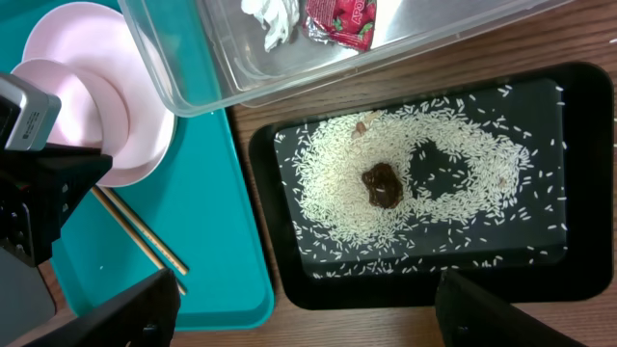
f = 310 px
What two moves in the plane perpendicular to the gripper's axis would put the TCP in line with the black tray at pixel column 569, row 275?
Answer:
Right: 23.1 centimeters, then down: 12.5 centimeters.
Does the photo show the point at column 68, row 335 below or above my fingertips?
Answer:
Below.
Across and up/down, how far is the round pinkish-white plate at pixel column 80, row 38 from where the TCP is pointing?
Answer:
Left: 23.7 centimeters, then up: 6.4 centimeters.
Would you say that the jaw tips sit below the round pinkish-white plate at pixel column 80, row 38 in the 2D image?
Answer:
Yes.
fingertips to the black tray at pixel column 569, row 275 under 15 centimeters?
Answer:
No.
